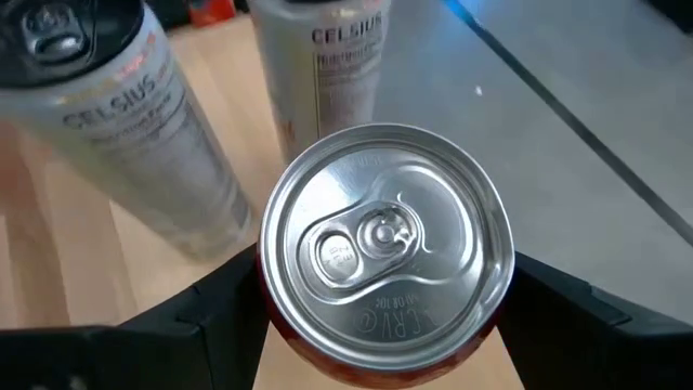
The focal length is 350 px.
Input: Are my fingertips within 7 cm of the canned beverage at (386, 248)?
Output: yes
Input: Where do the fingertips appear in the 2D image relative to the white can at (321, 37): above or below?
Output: below
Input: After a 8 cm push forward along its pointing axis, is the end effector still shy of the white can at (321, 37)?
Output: no
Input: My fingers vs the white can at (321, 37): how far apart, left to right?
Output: left by 2.2 cm
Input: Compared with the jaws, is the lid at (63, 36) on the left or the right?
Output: left
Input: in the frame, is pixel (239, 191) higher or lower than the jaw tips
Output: higher
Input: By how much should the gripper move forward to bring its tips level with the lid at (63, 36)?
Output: 1.8 cm
